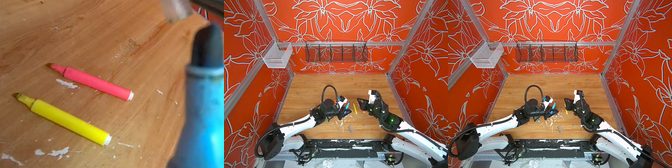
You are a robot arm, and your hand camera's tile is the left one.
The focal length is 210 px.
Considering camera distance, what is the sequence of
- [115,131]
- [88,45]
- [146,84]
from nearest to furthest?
[115,131] → [146,84] → [88,45]

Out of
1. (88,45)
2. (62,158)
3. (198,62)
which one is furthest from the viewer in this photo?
(88,45)

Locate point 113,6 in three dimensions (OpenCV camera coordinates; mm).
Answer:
(5, -150, 462)

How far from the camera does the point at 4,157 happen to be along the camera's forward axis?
0.284m

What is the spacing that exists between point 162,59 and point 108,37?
10.7 centimetres

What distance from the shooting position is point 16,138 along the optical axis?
0.295m

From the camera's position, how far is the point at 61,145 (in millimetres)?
296

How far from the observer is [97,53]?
0.385 meters

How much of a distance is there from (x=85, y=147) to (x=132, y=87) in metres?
0.110

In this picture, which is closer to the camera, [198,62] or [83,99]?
[198,62]

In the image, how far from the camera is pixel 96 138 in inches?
11.67

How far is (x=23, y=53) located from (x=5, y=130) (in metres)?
0.108

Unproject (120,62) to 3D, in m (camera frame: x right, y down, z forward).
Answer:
(0.016, -0.036, 0.385)

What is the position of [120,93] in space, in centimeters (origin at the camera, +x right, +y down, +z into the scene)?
(1.5, 1.2, 33.6)

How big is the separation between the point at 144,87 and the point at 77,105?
0.104 m

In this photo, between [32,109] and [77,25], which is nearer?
[32,109]

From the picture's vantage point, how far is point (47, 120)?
31.1 centimetres

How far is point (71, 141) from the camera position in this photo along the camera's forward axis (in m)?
0.300

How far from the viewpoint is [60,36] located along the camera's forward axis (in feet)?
1.275

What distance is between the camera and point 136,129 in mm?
321

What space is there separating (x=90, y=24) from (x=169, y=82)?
0.569ft

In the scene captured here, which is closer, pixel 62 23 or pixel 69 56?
pixel 69 56

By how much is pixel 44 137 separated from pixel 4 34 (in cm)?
15.9
